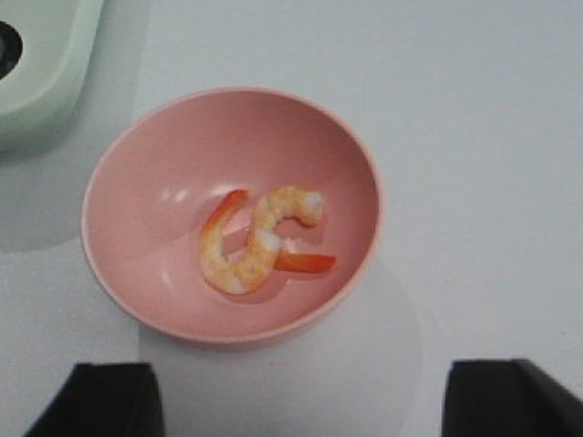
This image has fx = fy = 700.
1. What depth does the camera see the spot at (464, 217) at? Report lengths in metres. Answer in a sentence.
The spot at (464, 217) sits 0.378 metres from the camera.
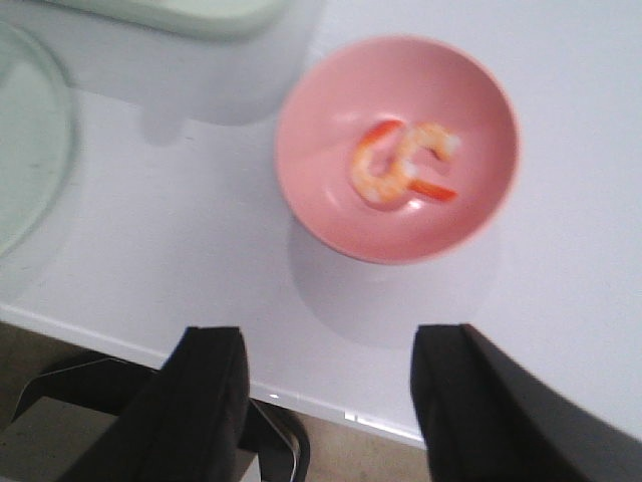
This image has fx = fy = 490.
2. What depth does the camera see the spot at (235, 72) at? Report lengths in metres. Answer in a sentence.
The spot at (235, 72) sits 0.348 metres from the camera.
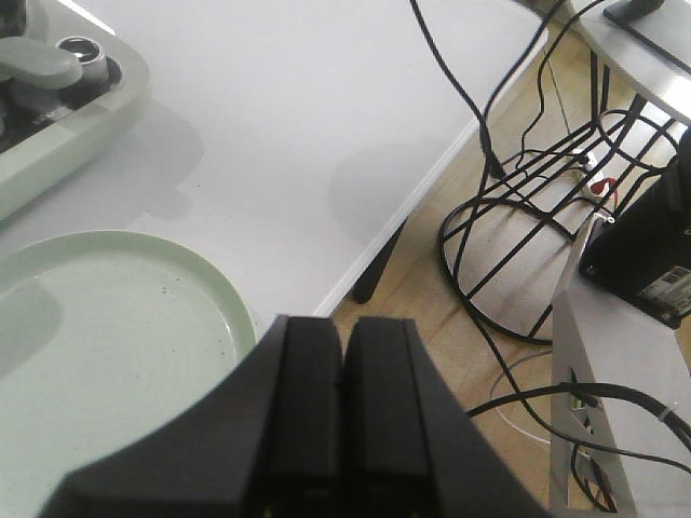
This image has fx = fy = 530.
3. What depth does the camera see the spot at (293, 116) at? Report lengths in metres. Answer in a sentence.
The spot at (293, 116) sits 0.498 metres from the camera.
